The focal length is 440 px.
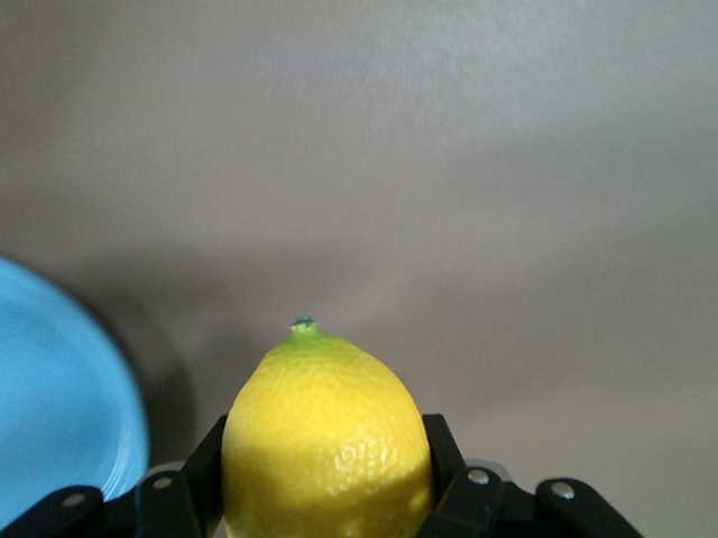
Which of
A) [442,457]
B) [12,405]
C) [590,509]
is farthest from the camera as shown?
[12,405]

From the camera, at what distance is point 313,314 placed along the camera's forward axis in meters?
0.227

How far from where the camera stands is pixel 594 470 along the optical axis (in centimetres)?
25.6

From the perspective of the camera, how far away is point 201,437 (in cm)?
23.9

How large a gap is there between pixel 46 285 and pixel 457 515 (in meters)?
0.205

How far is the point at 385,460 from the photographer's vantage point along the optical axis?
0.392 ft

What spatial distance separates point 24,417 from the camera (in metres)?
0.211

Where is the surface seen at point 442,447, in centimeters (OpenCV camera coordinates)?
(2.4, 5.3, 12.9)

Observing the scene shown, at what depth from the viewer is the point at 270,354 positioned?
148mm

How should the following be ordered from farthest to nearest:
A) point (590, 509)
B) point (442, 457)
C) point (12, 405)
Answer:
point (12, 405)
point (442, 457)
point (590, 509)

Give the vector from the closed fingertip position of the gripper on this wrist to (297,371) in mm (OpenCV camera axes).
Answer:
(-9, -29, -30)

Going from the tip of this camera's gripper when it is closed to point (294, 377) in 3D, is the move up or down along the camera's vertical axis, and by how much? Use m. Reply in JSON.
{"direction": "up", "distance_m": 0.027}

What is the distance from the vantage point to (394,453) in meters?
0.122

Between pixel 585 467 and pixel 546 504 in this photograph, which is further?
pixel 585 467

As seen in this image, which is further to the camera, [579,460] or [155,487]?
[579,460]

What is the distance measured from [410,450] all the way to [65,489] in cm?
8.8

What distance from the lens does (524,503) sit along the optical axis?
0.107 m

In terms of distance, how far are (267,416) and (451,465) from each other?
0.054 metres

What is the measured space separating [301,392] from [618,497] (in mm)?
242

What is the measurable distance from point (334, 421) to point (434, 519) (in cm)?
4.1

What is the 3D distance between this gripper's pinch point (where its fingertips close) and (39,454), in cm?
16.3

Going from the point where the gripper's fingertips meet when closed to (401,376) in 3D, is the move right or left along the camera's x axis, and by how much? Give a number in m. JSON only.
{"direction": "right", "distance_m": 0.032}

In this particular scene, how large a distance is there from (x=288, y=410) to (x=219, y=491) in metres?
0.034

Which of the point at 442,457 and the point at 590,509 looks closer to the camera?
the point at 590,509

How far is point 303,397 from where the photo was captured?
12.6cm

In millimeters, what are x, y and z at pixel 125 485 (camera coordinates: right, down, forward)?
(-123, 112, 223)

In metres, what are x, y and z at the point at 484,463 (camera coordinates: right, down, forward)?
(0.064, 0.101, 0.226)
